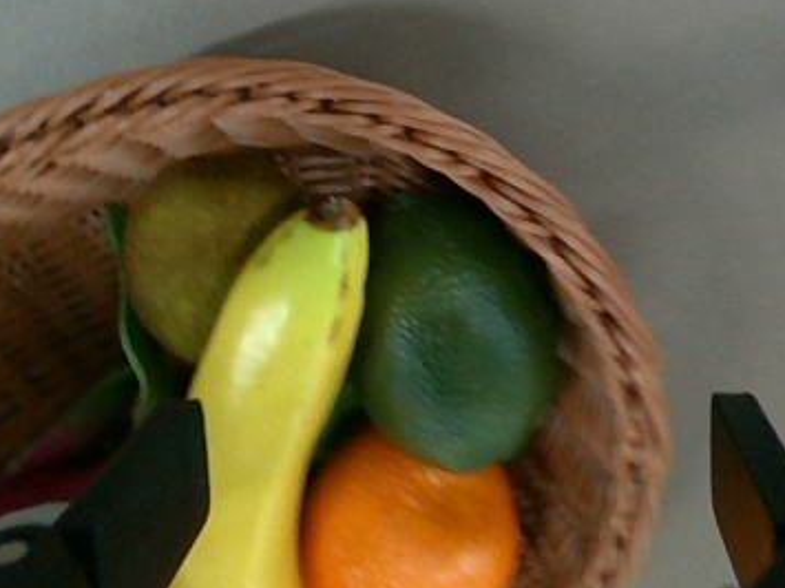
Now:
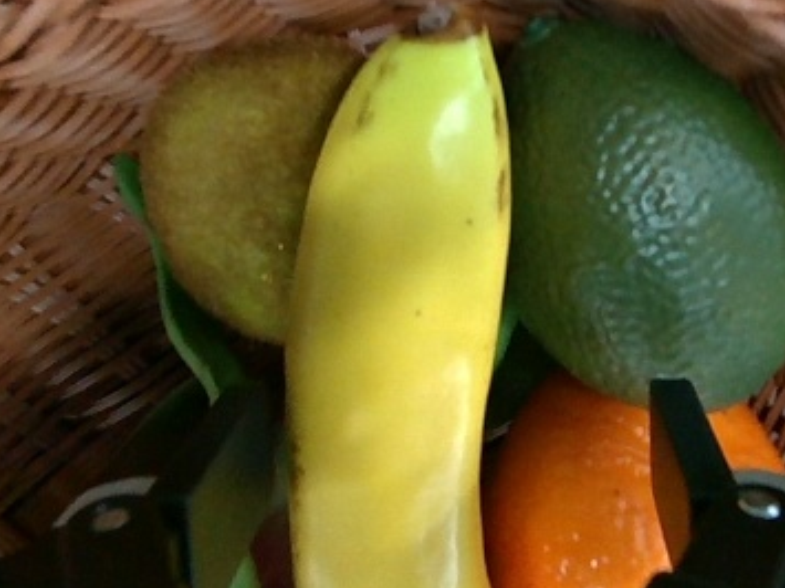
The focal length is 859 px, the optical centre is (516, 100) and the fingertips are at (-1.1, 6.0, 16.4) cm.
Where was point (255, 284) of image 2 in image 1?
[181, 323]
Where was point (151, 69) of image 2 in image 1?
[149, 162]
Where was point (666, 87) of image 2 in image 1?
[466, 261]
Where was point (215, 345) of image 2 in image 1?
[149, 354]
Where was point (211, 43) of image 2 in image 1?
[191, 154]
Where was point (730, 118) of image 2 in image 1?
[506, 287]
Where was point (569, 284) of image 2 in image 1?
[382, 372]
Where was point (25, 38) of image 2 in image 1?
[75, 144]
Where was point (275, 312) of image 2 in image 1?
[190, 343]
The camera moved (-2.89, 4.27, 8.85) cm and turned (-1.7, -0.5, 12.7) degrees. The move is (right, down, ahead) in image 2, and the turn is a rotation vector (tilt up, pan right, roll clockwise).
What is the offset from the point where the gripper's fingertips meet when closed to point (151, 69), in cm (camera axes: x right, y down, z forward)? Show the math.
In image 1: (149, 162)
Lens distortion: small
With the camera's turn undone = (149, 162) rotated by (1.7, 0.5, -12.7) degrees = (179, 214)
Parallax in y = 214 − 69 = 145 px
Pixels from centre = 214 − 100 = 114 px
Depth = (focal length × move down − pixels from centre × move ahead) / parallax = (859 × 4.27 − 114 × 8.85) / 145 = (3667.93 − 1008.9) / 145 = 2659.03 / 145 = 18.3 cm
Right of the camera = (x − centre x) × depth / focal length = (151 − 516) × 18.3 / 859 = -7.8 cm
Down from the camera = (y − centre y) × depth / focal length = (69 − 100) × 18.3 / 859 = -0.7 cm
From the fingertips = (right, down, depth) − fingertips = (-7.8, -0.7, 18.3) − (-1.1, 6.0, 16.4) = (-6.7, -6.7, 1.9) cm
Would closing now pinch that exact spot? no
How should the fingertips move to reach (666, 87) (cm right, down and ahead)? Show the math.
In image 1: (466, 261)
Lens distortion: small
With the camera's turn undone = (466, 261) rotated by (1.7, 0.5, -12.7) degrees = (507, 241)
Parallax in x = 507 − 666 = -159 px
Pixels from centre = 507 − 516 = -9 px
Depth = (focal length × move right − pixels from centre × move ahead) / parallax = (859 × (-2.89) − (-9) × 8.85) / (-159) = (-2482.51 − (-79.65)) / (-159) = -2402.86 / (-159) = 15.1 cm
Right of the camera = (x − centre x) × depth / focal length = (666 − 516) × 15.1 / 859 = 2.6 cm
Down from the camera = (y − centre y) × depth / focal length = (87 − 100) × 15.1 / 859 = -0.2 cm
From the fingertips = (right, down, depth) − fingertips = (2.6, -0.2, 15.1) − (-1.1, 6.0, 16.4) = (3.7, -6.2, -1.3) cm
Would closing now pinch that exact spot? no
